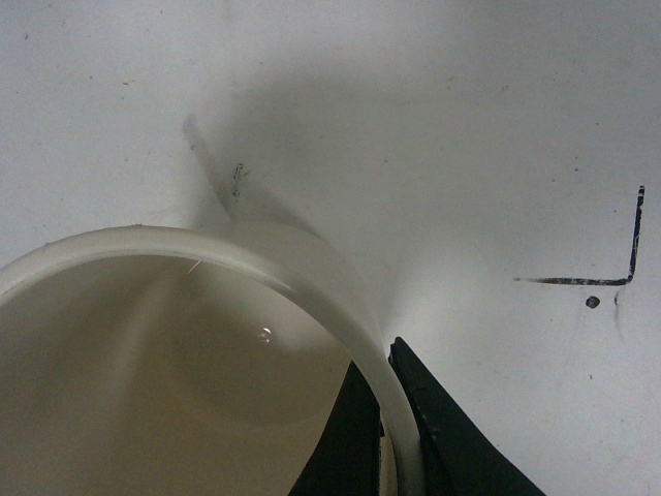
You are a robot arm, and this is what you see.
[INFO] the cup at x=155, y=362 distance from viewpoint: 14 cm
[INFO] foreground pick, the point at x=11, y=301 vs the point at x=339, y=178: the point at x=11, y=301
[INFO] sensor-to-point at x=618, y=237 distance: 15 cm
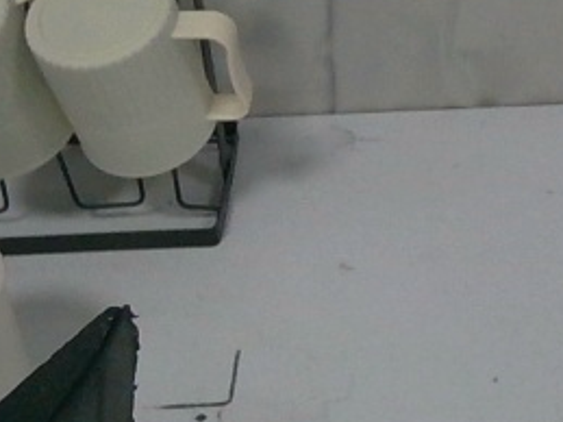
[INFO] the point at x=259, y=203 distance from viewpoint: 57 cm
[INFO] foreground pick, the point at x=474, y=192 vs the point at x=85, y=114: the point at x=85, y=114
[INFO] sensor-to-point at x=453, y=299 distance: 48 cm
